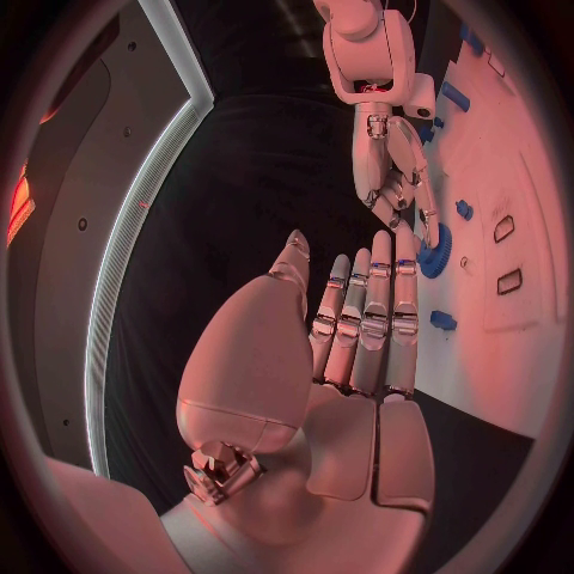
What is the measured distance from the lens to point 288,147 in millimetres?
698

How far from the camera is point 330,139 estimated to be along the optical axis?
665 millimetres

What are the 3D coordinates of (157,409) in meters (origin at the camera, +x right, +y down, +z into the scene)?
(-0.676, 0.499, 0.569)

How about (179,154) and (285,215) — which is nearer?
(285,215)

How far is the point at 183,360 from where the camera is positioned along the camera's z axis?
0.594 metres

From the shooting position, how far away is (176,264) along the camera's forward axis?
0.690 metres

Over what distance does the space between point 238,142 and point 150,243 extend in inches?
28.65

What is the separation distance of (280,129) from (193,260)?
2.336 feet

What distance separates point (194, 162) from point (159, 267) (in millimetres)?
587

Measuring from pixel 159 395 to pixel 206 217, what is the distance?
2.462ft

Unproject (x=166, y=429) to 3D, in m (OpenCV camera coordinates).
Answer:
(-0.608, 0.563, 0.541)

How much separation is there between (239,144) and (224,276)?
25.15 inches

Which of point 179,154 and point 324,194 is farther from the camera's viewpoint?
point 179,154

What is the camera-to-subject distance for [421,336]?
0.565ft

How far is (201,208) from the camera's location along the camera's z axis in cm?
72.6

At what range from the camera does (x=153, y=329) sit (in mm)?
651

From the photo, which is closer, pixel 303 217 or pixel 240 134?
pixel 303 217

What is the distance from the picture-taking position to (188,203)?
2.484 ft

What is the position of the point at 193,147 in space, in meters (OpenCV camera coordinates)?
(-0.703, -0.805, 0.890)

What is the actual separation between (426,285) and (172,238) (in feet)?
3.325

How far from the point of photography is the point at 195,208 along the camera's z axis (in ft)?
2.415
